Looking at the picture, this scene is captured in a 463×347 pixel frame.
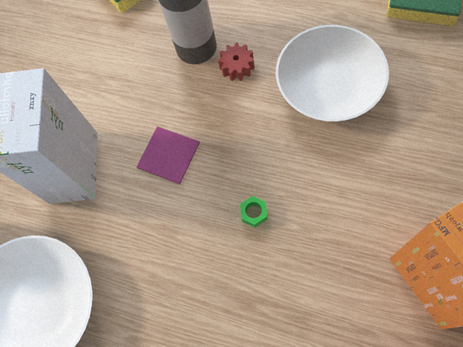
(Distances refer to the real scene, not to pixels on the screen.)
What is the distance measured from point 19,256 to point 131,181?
165 millimetres

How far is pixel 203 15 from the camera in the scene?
0.619 metres

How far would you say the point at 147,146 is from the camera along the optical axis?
0.658 m

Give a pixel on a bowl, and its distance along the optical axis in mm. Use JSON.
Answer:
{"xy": [332, 73], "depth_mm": 670}

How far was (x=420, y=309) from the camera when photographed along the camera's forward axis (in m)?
0.558

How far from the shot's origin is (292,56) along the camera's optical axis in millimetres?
666

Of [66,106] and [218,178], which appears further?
[218,178]

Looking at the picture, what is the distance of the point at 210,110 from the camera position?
0.673 m

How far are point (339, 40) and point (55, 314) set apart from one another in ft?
1.674

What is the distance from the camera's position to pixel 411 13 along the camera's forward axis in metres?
0.677

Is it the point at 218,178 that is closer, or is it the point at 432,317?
the point at 432,317

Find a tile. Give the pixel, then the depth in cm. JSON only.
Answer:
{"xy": [168, 155], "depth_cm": 65.1}

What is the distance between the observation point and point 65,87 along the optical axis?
709 millimetres

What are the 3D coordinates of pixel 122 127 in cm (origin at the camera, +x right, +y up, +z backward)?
(-15.1, 6.4, -67.7)

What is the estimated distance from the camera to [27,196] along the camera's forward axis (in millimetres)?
654

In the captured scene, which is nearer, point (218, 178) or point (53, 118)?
point (53, 118)

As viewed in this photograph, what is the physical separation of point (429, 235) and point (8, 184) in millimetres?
532

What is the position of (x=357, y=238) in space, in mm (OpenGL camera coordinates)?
(152, -79, -593)

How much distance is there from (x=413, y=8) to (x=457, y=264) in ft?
1.305
